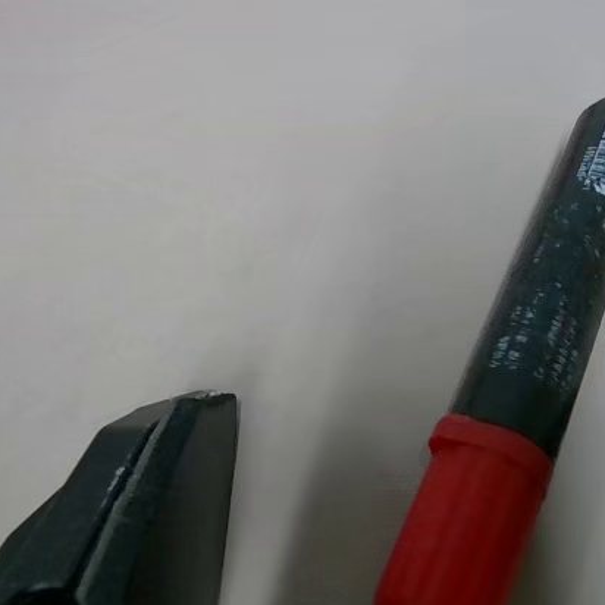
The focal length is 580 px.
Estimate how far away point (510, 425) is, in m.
0.084
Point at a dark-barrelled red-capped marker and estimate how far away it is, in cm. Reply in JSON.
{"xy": [451, 571], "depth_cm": 7.4}
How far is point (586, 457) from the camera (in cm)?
9.8
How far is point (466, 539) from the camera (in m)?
0.076
